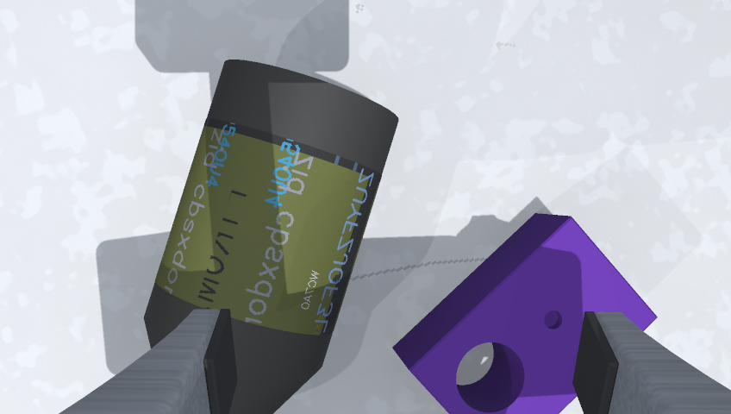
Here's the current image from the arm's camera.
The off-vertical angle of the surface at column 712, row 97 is 90°.
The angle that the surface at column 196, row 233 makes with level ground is 43°.
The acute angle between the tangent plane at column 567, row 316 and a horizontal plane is 0°.
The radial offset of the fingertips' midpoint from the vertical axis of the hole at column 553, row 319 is 49 mm.
